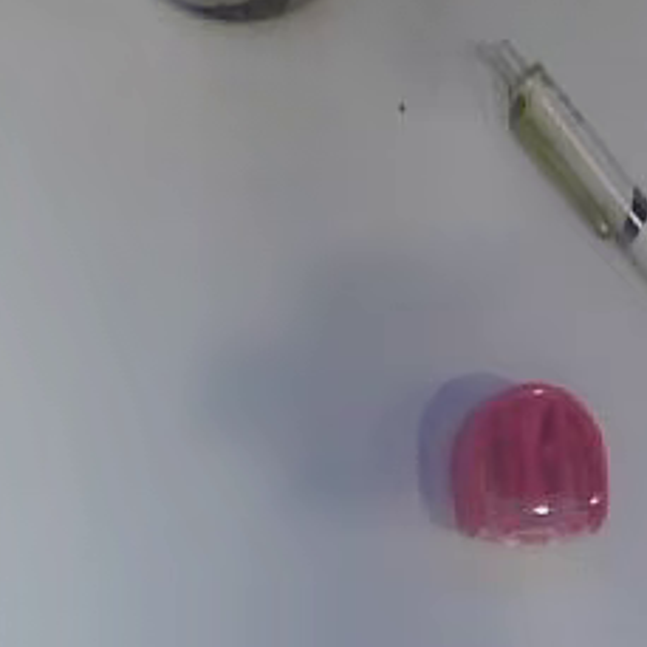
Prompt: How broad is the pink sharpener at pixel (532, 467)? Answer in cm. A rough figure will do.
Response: Somewhere near 4 cm.

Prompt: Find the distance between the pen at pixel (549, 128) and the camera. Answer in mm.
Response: Close to 374 mm.

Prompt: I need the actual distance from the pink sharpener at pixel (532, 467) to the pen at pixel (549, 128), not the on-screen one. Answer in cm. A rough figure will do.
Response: About 9 cm, straight-line.

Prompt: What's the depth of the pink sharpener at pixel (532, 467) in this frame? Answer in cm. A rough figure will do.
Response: Roughly 35 cm.

